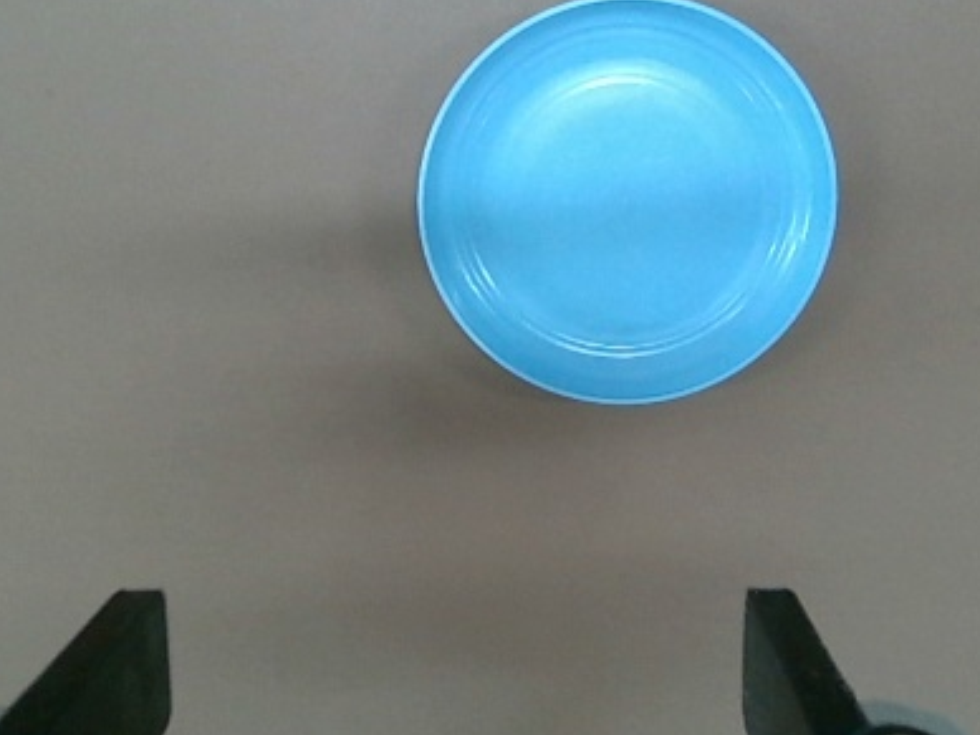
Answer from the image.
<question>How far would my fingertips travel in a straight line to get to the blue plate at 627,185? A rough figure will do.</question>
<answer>33 centimeters.</answer>
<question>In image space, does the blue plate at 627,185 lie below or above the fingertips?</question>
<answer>Above.</answer>
